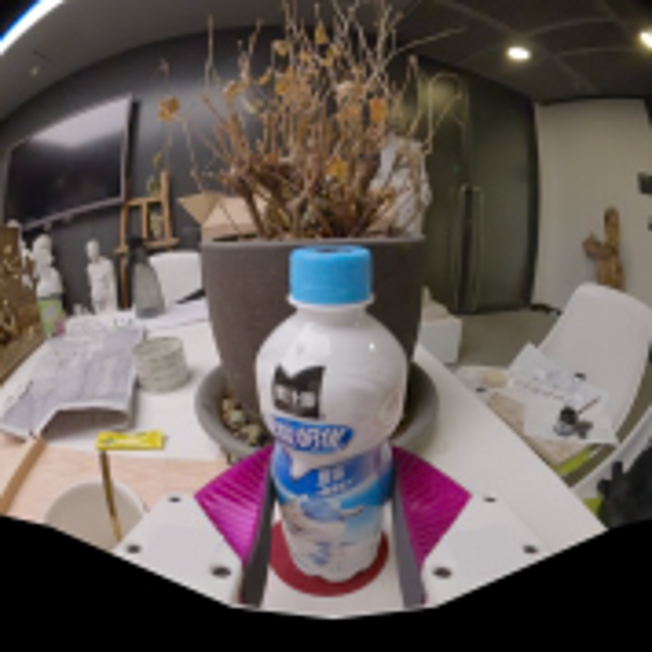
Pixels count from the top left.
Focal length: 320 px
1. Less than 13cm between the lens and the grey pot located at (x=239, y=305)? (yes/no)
No.
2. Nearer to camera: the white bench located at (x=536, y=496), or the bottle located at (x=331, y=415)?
bottle
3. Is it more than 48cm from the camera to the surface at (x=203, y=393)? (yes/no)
No.
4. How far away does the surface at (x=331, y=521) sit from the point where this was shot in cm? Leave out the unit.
11.7
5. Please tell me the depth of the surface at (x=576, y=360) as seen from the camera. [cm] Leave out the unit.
84.7
